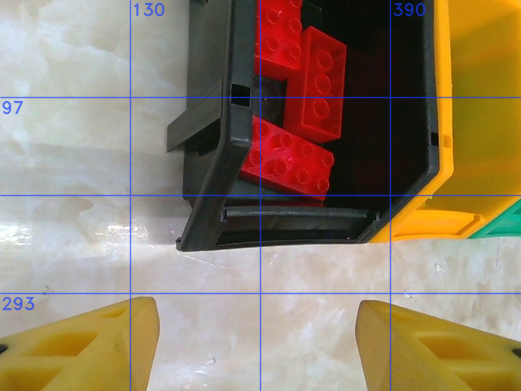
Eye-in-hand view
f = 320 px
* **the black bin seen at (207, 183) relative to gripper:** left by 18 mm, up by 25 mm, forward by 38 mm
